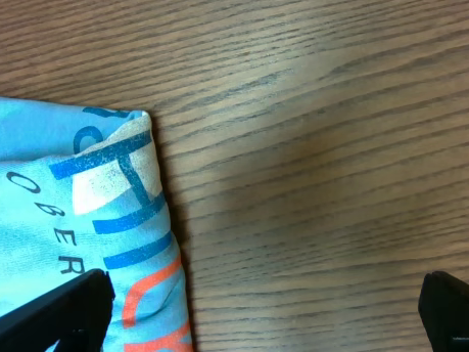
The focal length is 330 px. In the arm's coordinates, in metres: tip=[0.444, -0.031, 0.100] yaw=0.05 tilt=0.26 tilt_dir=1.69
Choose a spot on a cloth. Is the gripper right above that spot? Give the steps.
Cloth: at (54, 205)
Spot straight below the gripper: (270, 195)
Error right in the picture ≈ -0.106 m
Error up in the picture ≈ 0.004 m
Picture right, in the arm's axes = (cos(yaw), sin(yaw)) = (cos(0.05), sin(0.05)) = (0.999, 0.050)
Picture up, in the arm's axes = (-sin(yaw), cos(yaw)) = (-0.050, 0.999)
Move = error right × picture right + error up × picture up = -0.106 × (0.999, 0.050) + 0.004 × (-0.050, 0.999) = (-0.106, -0.001) m
Target = tip + move = (0.444, -0.031) + (-0.106, -0.001) = (0.338, -0.032) m
Distance to move = √((-0.106)² + (-0.001)²) = 0.106 m
Lined up (within 0.02 m)? 0.106 ≥ 0.02, so no
